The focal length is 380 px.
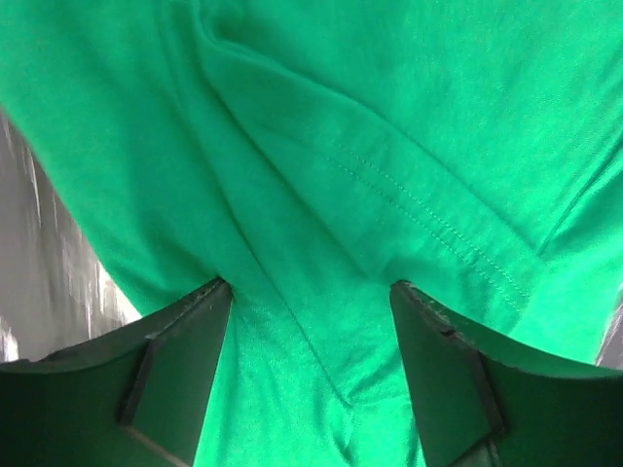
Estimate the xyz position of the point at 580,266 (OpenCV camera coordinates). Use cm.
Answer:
(12.2, 1.3, 17.1)

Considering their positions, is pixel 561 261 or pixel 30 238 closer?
pixel 30 238

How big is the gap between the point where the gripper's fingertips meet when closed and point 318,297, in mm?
8

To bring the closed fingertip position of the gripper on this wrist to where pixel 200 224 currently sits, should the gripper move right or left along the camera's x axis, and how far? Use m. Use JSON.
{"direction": "left", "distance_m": 0.037}

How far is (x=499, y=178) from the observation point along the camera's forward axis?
0.146 m

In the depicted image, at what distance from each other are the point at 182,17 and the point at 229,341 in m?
0.117

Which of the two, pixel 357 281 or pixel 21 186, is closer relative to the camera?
pixel 21 186

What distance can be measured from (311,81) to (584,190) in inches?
4.76

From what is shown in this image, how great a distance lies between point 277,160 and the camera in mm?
126

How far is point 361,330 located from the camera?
0.164 m

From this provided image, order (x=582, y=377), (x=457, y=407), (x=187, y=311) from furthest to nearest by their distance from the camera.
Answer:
(x=187, y=311) > (x=457, y=407) > (x=582, y=377)

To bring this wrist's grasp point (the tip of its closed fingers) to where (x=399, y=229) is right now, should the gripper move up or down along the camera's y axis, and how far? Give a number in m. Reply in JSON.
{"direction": "up", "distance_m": 0.022}

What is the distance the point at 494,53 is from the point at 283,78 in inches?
2.84

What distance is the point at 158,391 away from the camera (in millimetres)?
87

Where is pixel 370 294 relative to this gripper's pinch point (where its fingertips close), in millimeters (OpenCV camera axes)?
(26, 4, 8)

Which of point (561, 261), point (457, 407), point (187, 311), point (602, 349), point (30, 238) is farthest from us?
point (602, 349)

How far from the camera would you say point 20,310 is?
13.8cm

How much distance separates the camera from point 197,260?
0.453 feet

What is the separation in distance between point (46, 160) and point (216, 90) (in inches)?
2.25

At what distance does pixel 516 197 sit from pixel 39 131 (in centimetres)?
16.9

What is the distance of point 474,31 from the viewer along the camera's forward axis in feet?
0.398

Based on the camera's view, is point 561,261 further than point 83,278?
Yes

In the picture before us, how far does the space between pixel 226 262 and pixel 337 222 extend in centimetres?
4.3

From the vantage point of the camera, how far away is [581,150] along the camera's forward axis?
146mm

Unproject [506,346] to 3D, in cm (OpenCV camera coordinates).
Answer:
(4.1, 2.3, 8.0)

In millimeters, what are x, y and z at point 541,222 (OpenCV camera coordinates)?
(95, -6, 157)

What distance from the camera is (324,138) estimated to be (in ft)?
0.408
